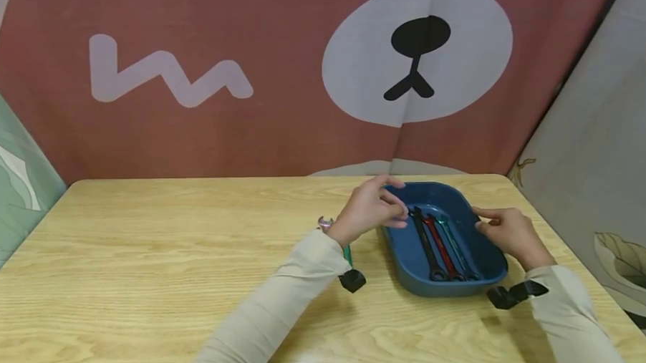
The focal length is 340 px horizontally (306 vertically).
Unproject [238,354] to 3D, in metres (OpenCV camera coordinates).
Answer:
(-0.093, 0.211, 0.371)

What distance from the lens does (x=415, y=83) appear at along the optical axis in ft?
2.08

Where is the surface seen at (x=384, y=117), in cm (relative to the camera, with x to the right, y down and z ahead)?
(12.0, -14.0, 67.9)

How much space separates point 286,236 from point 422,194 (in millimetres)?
288

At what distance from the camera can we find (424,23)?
559 mm

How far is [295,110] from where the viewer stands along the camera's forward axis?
25.35 inches

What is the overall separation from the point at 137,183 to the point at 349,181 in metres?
0.48

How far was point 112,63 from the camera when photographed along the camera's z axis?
0.56m

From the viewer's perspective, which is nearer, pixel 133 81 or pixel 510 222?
pixel 510 222

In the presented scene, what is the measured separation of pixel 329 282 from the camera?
432mm

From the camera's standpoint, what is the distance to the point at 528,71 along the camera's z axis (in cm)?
62.5

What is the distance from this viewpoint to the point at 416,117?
0.69 meters

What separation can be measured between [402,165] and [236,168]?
1.228 ft

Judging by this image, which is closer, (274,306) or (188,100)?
(274,306)

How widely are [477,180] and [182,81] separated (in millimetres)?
665

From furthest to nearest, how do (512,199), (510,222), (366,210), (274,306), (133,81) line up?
(512,199), (133,81), (510,222), (366,210), (274,306)

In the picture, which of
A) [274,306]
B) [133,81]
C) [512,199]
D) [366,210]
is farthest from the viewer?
[512,199]

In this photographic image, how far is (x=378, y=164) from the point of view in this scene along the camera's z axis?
0.78 m

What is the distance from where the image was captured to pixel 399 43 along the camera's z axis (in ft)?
1.89

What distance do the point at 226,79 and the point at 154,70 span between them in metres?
0.13

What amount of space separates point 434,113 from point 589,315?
432 mm

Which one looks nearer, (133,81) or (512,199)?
(133,81)

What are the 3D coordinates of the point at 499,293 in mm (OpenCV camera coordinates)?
(236, 167, 477)
